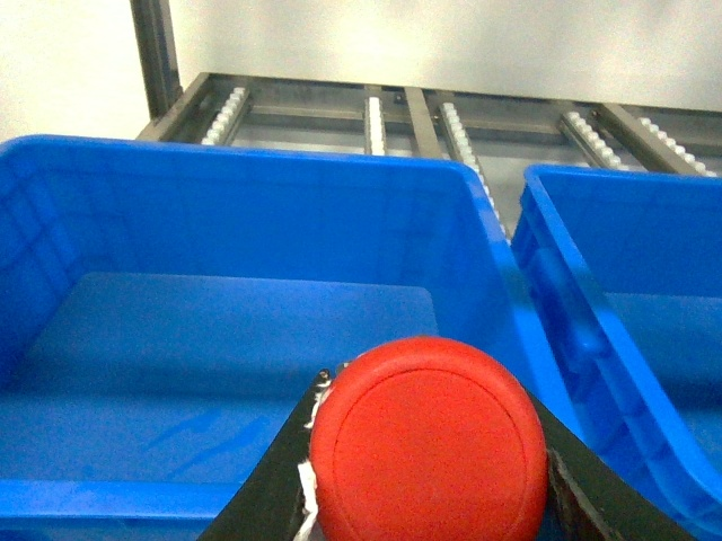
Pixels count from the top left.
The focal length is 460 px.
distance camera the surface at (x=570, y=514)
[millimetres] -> 63 mm
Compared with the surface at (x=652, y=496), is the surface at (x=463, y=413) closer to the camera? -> Yes
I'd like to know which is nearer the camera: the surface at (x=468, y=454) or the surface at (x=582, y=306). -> The surface at (x=468, y=454)
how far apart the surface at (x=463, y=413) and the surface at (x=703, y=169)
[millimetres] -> 1043 mm
